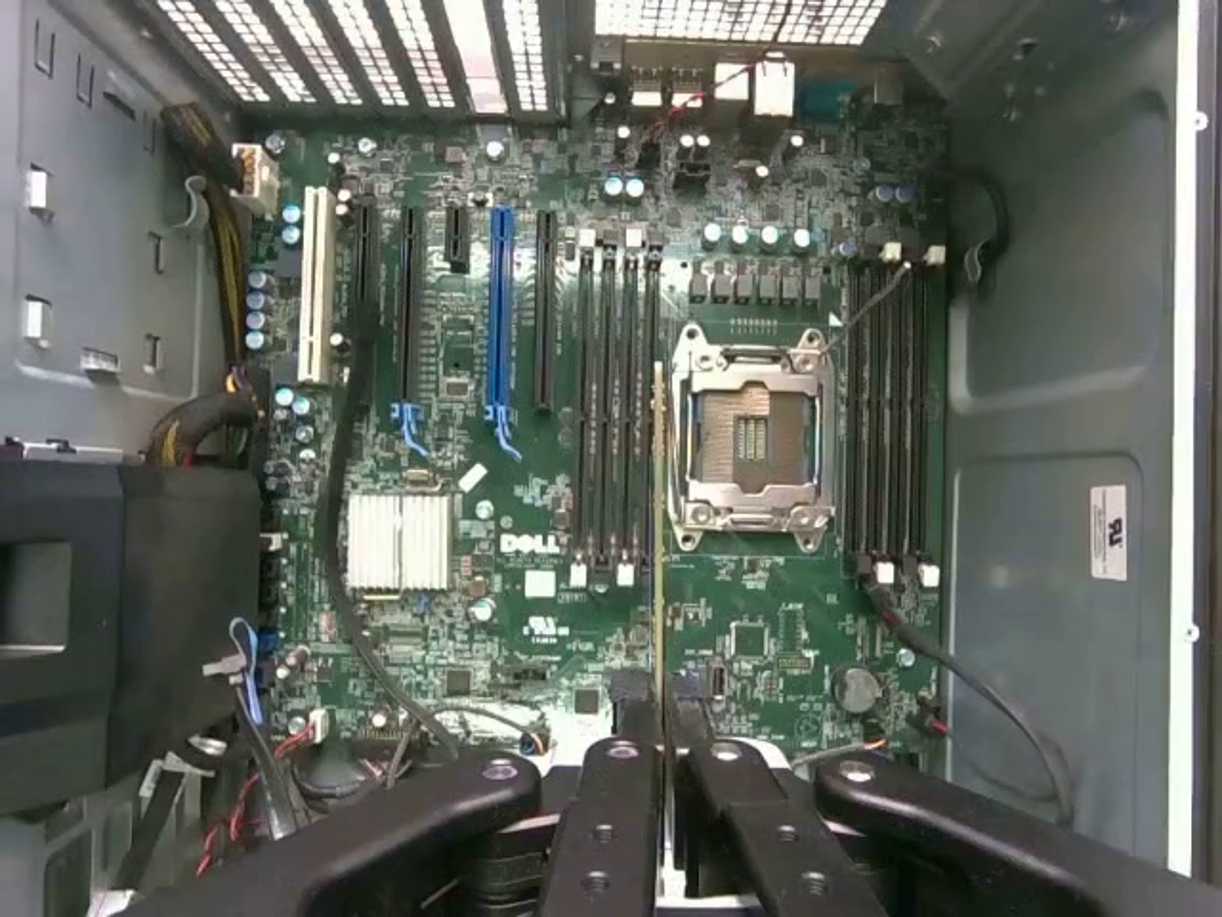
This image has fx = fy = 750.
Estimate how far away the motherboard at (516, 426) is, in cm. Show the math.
True size: about 31.1 cm
Edge pixels: (272, 426), (942, 426)
Size in pixels = 942 - 272 = 670 px
Depth = focal length * true size / size in pixels = 750 * 31.1 / 670 = 34.8 cm
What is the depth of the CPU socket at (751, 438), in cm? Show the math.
True size: about 8.6 cm
Edge pixels: (750, 531), (753, 345)
Size in pixels = sqrt((753 - 750)^2 + (531 - 345)^2) = 186 px
Depth = focal length * true size / size in pixels = 750 * 8.6 / 186 = 34.7 cm
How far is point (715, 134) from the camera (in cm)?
35.3
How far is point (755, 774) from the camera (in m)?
0.104
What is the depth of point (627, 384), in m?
0.346
